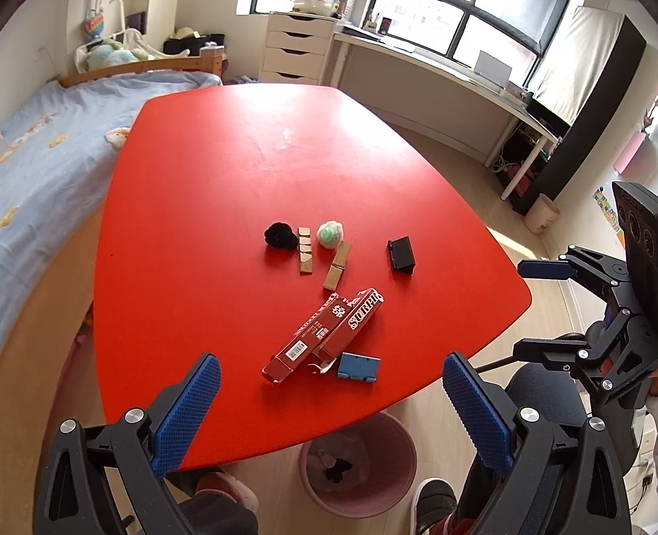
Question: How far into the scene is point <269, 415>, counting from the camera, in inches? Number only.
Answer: 6.9

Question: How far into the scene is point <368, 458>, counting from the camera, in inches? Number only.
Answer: 20.6

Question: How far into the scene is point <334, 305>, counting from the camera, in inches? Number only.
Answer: 9.0

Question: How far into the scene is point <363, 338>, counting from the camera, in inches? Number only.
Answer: 9.1

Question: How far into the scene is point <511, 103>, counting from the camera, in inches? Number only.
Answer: 51.3

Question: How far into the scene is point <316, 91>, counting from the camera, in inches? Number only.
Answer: 24.1

